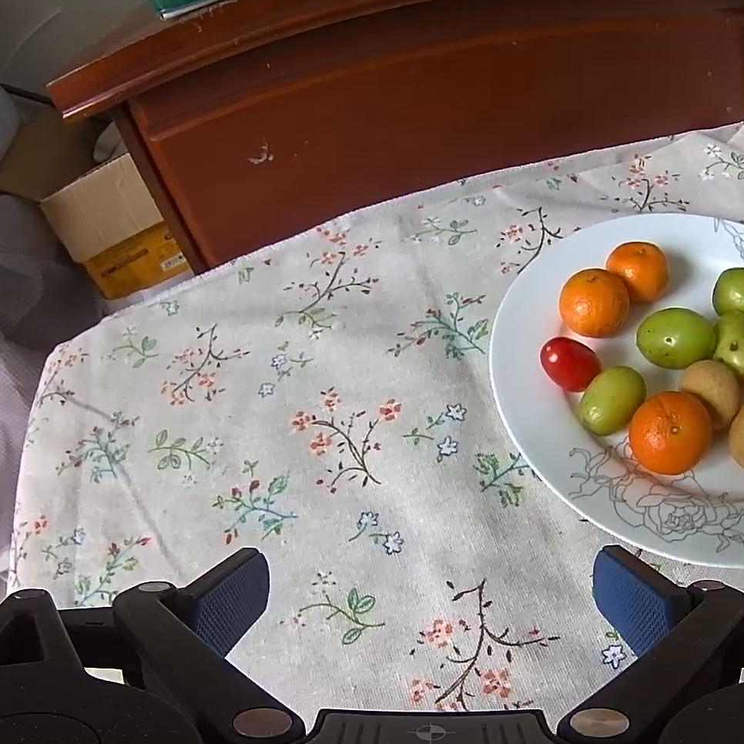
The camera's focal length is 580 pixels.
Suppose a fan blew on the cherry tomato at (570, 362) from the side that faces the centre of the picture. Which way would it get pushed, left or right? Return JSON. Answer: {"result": "right"}
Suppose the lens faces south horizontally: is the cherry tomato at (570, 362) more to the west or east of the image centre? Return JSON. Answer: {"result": "west"}
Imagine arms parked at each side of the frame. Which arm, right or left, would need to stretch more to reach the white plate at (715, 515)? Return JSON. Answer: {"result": "left"}
